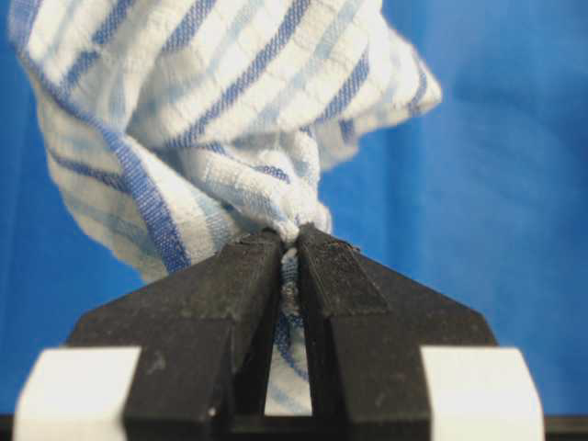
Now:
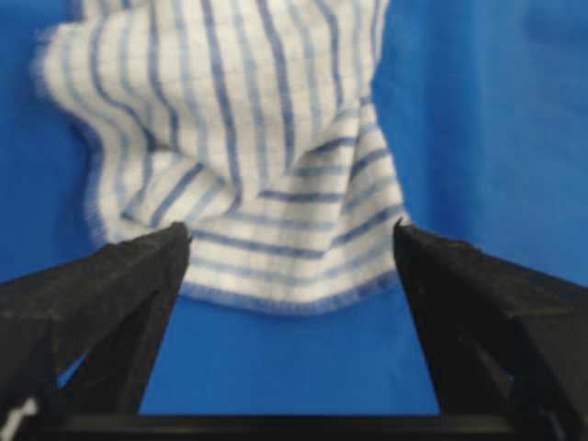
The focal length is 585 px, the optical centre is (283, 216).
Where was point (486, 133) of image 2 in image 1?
[428, 175]
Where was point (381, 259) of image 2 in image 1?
hidden
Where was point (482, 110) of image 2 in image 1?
[426, 160]
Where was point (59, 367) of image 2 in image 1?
on the gripper
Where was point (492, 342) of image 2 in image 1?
on the gripper
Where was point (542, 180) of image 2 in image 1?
[465, 208]
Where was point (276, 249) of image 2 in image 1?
hidden
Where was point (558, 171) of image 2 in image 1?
[476, 202]
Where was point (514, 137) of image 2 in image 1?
[447, 178]
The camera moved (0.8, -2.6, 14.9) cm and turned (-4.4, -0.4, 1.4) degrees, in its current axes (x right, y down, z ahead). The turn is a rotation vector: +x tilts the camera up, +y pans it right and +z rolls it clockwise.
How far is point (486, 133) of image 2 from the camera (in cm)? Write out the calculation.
Match in image 1: (428, 175)
Lens distortion: small
Corrected for the turn = (428, 175) rotated by (4.4, 0.4, -1.4) degrees = (432, 126)
Shift in x = 432 - 486 = -54 px
Pixels from centre = 432 - 283 = 149 px
Depth = (focal length * move right - pixels from centre * move ahead) / shift = (585 * 0.8 - 149 * 14.9) / (-54) = (468 - 2220.1) / (-54) = -1752.1 / (-54) = 32.4 cm
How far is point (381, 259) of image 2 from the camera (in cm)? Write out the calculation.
Match in image 1: hidden, so can't triangulate
Depth ~ 29.4 cm
